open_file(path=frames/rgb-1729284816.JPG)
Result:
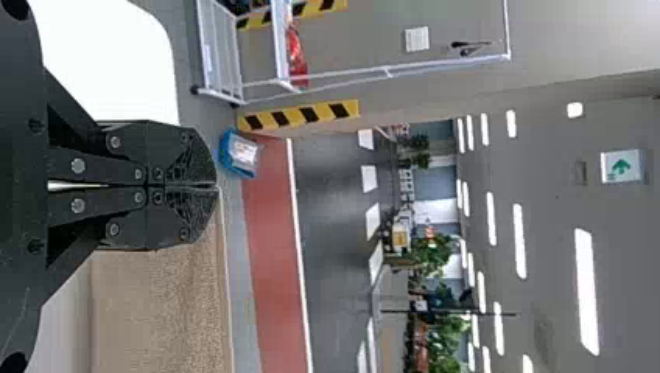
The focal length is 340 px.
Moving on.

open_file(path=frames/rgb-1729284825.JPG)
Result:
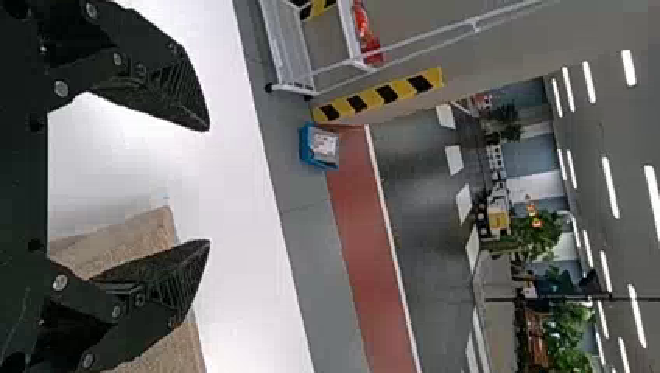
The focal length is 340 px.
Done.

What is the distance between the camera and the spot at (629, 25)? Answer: Approximately 1.48 metres
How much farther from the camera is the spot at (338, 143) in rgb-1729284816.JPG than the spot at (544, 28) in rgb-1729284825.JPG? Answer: 3.49 metres
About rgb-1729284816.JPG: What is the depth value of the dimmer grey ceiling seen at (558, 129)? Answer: Approximately 3.88 metres
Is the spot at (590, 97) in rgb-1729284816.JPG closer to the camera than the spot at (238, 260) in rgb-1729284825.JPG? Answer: No
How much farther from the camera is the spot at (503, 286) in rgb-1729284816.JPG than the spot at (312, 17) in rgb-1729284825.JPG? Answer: 5.27 metres
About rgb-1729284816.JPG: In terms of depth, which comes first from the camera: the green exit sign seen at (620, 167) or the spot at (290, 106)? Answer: The spot at (290, 106)
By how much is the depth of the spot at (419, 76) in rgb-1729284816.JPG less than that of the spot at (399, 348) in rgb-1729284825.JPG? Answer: 0.84 metres
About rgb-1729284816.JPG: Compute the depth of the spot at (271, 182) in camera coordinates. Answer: Approximately 2.65 metres
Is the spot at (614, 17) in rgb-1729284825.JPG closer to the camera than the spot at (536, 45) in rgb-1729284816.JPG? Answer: Yes
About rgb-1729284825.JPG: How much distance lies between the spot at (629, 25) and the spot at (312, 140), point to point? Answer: Approximately 1.56 metres
